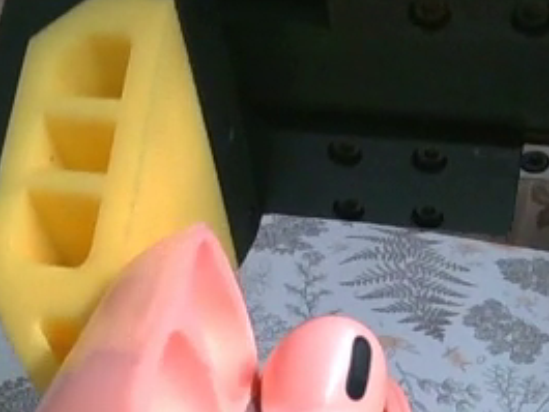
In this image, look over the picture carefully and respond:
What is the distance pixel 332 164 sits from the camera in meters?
0.155

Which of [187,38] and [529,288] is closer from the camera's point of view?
[187,38]

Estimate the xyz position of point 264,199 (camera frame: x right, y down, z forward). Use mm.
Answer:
(-2, -1, 167)

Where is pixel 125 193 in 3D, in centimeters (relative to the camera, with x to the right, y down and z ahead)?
(-1.9, -0.1, 10.4)

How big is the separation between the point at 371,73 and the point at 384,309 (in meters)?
0.422

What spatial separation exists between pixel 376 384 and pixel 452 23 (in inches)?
2.57

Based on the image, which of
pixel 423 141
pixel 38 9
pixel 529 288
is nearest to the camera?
pixel 38 9

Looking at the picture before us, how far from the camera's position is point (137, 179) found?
0.106 m

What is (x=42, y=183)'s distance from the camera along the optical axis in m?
0.107

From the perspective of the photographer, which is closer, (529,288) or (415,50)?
(415,50)

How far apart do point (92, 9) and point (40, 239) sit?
34 millimetres

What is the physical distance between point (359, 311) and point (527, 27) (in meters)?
0.428

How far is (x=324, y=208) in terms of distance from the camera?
0.164 meters

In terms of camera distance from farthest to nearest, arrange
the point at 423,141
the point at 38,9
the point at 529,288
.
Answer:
the point at 529,288 → the point at 423,141 → the point at 38,9

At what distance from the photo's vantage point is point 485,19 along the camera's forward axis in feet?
0.422

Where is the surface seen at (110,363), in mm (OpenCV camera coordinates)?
(-13, 12, 62)

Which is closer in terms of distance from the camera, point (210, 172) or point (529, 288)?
point (210, 172)

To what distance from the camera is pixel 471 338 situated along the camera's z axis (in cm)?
52.3

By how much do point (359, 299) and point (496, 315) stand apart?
0.096 meters

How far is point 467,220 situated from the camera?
0.513 feet

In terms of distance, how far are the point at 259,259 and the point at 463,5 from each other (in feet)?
1.573

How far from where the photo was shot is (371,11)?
133 millimetres

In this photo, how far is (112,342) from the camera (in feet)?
0.216
